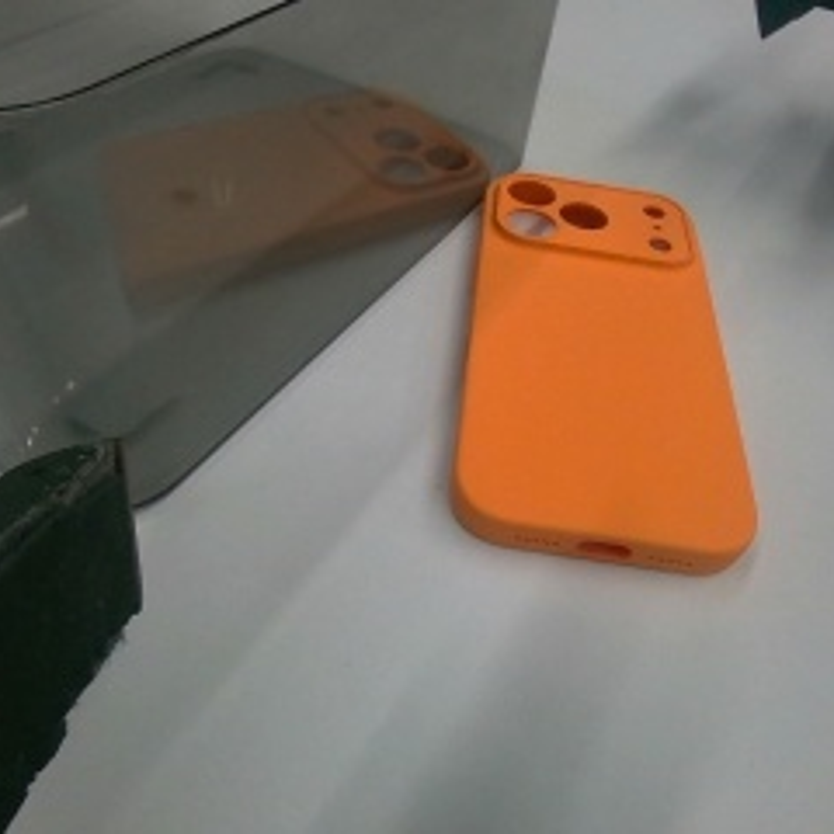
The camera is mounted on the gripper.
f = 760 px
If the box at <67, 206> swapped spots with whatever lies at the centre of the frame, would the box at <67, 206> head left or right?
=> Right
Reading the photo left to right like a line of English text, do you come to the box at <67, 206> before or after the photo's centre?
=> Before
